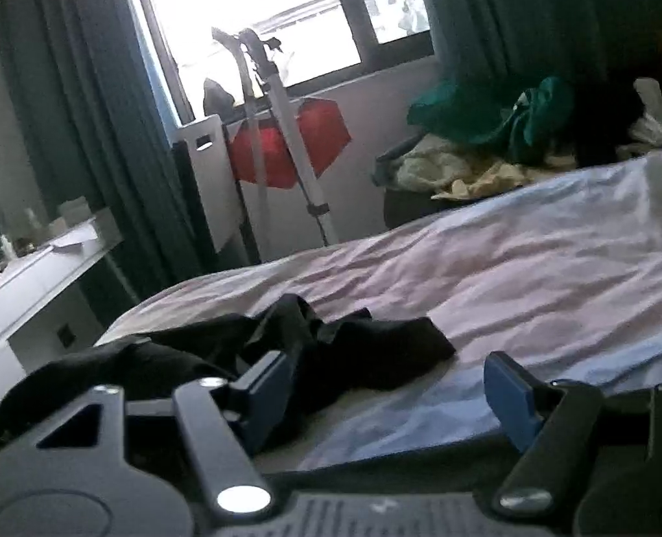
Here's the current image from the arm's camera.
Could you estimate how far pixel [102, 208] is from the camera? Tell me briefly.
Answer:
The camera is separated from pixel [102, 208] by 2.01m.
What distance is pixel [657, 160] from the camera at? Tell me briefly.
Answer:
The camera sees pixel [657, 160] at a depth of 0.63m.
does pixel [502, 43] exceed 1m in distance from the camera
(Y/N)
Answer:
Y
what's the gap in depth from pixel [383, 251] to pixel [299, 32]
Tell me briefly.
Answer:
The difference in camera distance, pixel [299, 32] minus pixel [383, 251], is 1.15m.
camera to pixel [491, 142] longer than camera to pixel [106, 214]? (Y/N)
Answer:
N
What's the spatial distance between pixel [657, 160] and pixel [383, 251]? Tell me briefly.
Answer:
The distance of pixel [657, 160] from pixel [383, 251] is about 0.47m.
